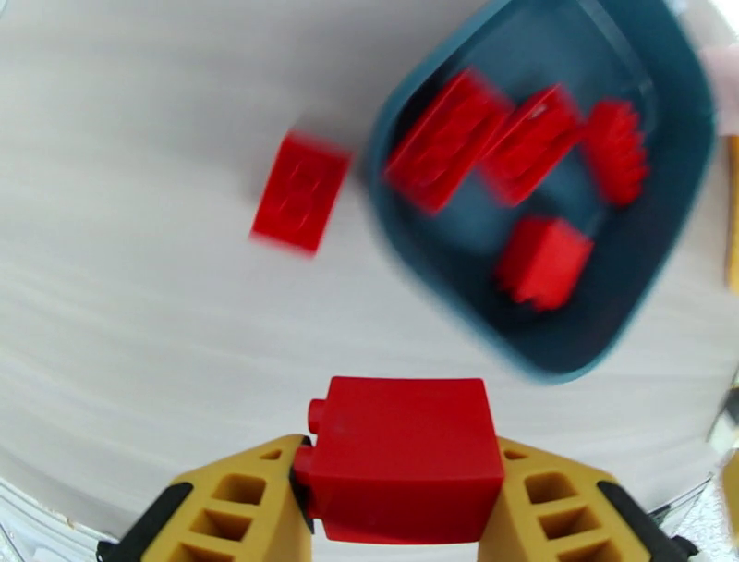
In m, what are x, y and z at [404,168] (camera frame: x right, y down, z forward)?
(0.010, -0.047, 0.172)

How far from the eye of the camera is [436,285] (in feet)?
0.476

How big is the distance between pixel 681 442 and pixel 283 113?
1.919ft

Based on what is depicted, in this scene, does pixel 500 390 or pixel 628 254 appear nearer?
pixel 628 254

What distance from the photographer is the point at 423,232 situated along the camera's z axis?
202 millimetres

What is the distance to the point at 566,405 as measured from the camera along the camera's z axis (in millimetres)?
263

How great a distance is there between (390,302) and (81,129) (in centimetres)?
19.9

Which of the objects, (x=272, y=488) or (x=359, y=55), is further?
(x=359, y=55)

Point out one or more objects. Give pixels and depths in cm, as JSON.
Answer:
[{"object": "red lego", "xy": [402, 429], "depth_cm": 7.8}, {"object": "dark teal container", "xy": [637, 250], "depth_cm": 19.3}]

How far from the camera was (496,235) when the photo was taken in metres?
0.214

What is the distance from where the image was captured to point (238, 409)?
0.200 meters

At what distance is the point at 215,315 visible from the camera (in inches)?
7.34

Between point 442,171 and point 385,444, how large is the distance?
0.440 feet

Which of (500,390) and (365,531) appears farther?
(500,390)

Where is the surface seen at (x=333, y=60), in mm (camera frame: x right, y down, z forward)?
(-24, -107, 173)

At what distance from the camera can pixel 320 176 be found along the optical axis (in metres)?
0.166

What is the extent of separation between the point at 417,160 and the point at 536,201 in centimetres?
8.8

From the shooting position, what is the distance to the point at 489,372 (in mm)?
235
